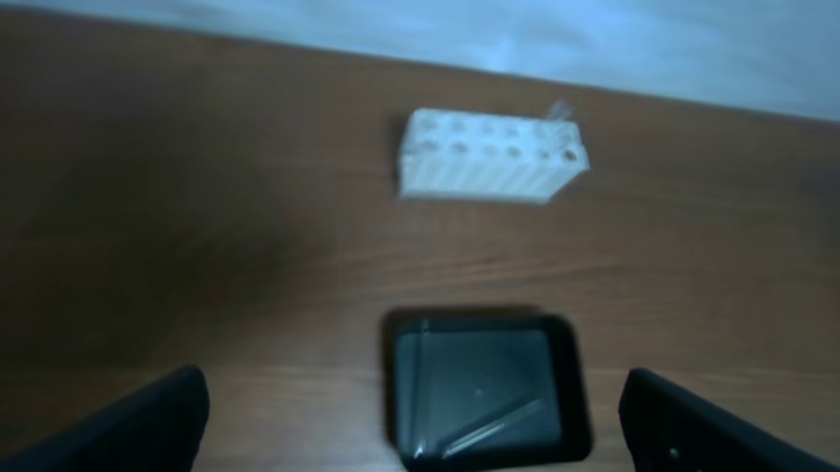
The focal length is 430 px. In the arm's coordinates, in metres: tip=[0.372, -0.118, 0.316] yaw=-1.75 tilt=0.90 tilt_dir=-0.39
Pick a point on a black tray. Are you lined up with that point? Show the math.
Black tray: at (488, 408)
Spot straight below the gripper: (336, 409)
Offset right in the picture ≈ 0.148 m
Offset up in the picture ≈ 0.008 m
Picture right, in the arm's axes = (cos(yaw), sin(yaw)) = (cos(-1.75), sin(-1.75)) = (-0.178, -0.984)
Picture up, in the arm's axes = (-sin(yaw), cos(yaw)) = (0.984, -0.178)
Move = offset right · picture right + offset up · picture up = 0.148 · (-0.178, -0.984) + 0.008 · (0.984, -0.178) = (-0.018, -0.147) m
New position = tip + move = (0.372, -0.118) + (-0.018, -0.147) = (0.354, -0.265) m
Distance to move = √((-0.018)² + (-0.147)²) = 0.148 m
Lined up (within 0.02 m)? 0.148 ≥ 0.02, so no
